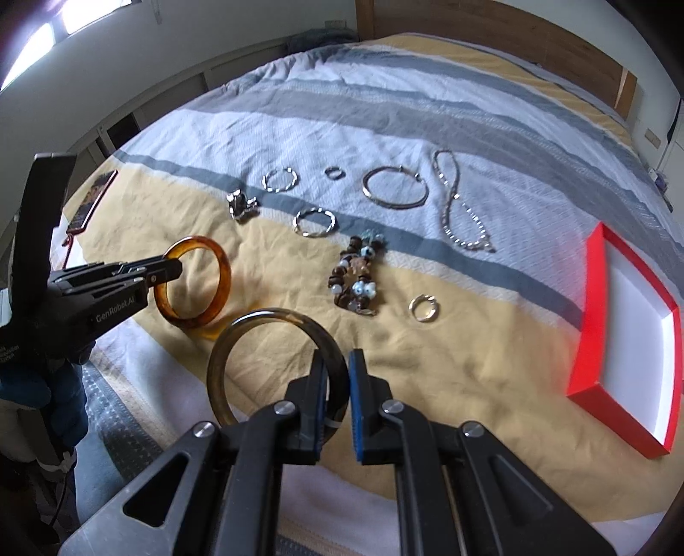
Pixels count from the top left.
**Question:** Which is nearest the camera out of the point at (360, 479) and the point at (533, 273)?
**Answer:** point at (360, 479)

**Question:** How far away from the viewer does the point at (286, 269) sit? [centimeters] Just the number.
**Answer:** 21.1

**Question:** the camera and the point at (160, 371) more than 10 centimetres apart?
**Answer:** Yes

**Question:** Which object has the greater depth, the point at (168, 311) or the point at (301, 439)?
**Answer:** point at (168, 311)

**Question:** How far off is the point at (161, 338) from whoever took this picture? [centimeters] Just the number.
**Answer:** 18.2

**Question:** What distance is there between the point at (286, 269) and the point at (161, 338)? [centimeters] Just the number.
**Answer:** 12.4

